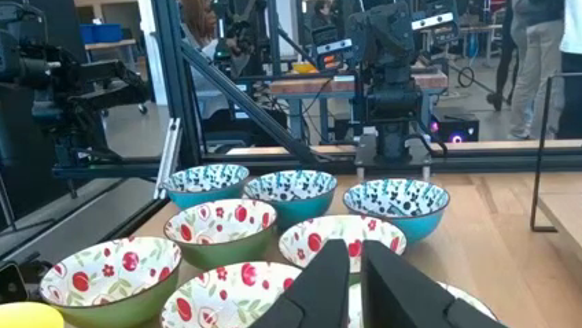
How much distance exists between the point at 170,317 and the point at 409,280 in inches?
12.99

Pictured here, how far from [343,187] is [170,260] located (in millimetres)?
344

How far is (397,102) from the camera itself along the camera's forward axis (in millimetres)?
699

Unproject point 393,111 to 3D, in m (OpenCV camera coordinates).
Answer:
(0.163, -0.082, 0.712)

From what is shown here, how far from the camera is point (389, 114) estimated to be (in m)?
0.715

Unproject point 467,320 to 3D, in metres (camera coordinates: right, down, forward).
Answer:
(0.027, 0.024, 0.065)

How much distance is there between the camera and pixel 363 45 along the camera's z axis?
24.13 inches

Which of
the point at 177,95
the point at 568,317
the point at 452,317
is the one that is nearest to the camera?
the point at 452,317

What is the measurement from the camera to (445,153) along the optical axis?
76.7cm

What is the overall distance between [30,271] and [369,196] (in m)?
0.408

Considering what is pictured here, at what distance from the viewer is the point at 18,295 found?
0.424m

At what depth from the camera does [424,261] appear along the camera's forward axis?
48.5cm

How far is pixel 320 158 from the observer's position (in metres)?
0.795

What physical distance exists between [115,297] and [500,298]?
36.7cm

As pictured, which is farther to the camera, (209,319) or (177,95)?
(177,95)

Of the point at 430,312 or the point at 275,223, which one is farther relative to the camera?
the point at 275,223

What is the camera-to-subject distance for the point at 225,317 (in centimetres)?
38.5

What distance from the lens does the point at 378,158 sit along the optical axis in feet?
2.489

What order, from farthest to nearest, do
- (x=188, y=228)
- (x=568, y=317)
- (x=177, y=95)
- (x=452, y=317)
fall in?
(x=177, y=95) > (x=188, y=228) > (x=568, y=317) > (x=452, y=317)

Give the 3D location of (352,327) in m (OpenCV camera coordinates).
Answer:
(0.049, 0.132, 0.351)

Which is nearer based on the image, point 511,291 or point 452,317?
point 452,317

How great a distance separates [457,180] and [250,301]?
43.3 centimetres

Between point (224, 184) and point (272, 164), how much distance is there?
15.4 centimetres
